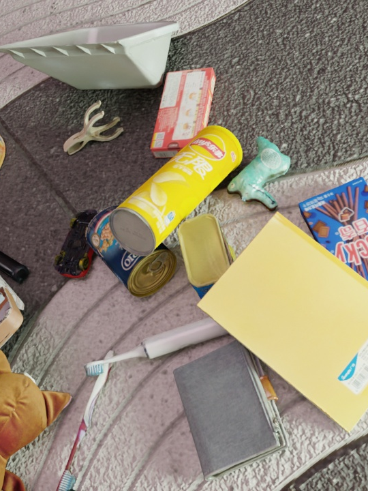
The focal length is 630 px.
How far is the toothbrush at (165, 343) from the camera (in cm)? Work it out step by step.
Edges: (85, 369), (220, 325)
Physical size parallel to the image plane ≈ 17.2 cm
Apparent size = sqrt((220 - 85)^2 + (369 - 325)^2) = 142 px
Distance = focal length * physical size / apparent size = 630 * 17.2 / 142 = 76.3 cm
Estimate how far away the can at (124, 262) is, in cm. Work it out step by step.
Edges: (94, 216), (164, 285)
Physical size parallel to the image plane ≈ 13.0 cm
Apparent size = sqrt((164 - 94)^2 + (285 - 216)^2) = 98 px
Distance = focal length * physical size / apparent size = 630 * 13.0 / 98 = 83.6 cm
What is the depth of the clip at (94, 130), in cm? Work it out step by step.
Edges: (104, 111), (66, 153)
Physical size parallel to the image plane ≈ 8.8 cm
Apparent size = sqrt((104 - 66)^2 + (153 - 111)^2) = 57 px
Distance = focal length * physical size / apparent size = 630 * 8.8 / 57 = 97.3 cm
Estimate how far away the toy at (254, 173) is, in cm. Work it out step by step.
Edges: (277, 146), (243, 201)
Physical size parallel to the image plane ≈ 8.6 cm
Apparent size = sqrt((277 - 243)^2 + (201 - 146)^2) = 65 px
Distance = focal length * physical size / apparent size = 630 * 8.6 / 65 = 83.4 cm
